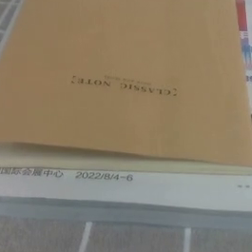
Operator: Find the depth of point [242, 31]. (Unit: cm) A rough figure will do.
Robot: Approx. 38 centimetres
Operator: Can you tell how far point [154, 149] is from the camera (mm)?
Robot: Approx. 281 millimetres
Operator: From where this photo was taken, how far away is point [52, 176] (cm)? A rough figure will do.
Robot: Approx. 28 centimetres
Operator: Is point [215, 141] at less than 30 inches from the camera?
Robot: Yes
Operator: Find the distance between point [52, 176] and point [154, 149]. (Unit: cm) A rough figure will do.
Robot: Approx. 5 centimetres
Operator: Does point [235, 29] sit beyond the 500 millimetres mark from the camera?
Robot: No
